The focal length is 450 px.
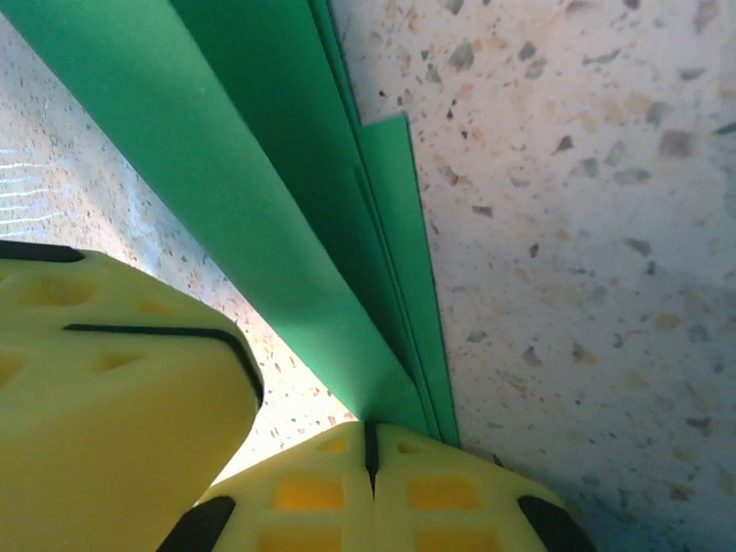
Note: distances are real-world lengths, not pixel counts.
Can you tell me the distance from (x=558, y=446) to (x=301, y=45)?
7.5cm

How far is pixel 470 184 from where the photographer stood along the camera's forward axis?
2.58 inches

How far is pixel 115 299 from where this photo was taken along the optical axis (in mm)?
68

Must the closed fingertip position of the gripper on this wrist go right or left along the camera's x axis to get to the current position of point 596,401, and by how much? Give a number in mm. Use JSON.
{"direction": "right", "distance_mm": 30}

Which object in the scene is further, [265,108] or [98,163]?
[98,163]

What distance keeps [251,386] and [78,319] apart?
1.00 inches

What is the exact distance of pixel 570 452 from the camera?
6.5 cm

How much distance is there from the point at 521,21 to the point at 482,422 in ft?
0.20

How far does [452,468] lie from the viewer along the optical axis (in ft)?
0.23

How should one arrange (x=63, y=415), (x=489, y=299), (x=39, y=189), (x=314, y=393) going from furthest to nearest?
(x=39, y=189), (x=314, y=393), (x=489, y=299), (x=63, y=415)

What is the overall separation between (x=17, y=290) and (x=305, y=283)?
1.67 inches

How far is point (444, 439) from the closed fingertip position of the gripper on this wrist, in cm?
1.8

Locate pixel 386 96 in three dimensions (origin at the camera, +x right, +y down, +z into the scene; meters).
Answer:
(0.003, -0.029, 0.072)

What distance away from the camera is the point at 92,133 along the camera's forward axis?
16.1cm

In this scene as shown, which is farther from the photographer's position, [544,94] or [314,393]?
[314,393]

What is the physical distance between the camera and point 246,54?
0.07 metres

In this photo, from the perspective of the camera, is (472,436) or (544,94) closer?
(544,94)

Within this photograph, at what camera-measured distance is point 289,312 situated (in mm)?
82

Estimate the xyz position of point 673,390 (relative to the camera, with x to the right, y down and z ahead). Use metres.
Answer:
(0.037, 0.013, 0.054)

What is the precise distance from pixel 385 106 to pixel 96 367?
0.06 m

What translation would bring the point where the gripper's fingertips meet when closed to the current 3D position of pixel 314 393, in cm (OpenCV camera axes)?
(-1.4, -0.8, 1.4)

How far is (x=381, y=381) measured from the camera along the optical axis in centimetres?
8.2

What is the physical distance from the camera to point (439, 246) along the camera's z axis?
72 mm

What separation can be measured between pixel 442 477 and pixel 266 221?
4.8 centimetres

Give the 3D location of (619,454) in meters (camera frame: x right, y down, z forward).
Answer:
(0.034, 0.024, 0.061)

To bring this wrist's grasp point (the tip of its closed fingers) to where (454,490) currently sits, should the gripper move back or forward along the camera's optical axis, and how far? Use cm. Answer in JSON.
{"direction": "back", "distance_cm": 2.4}

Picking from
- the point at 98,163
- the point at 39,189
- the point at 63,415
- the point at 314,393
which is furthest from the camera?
the point at 39,189
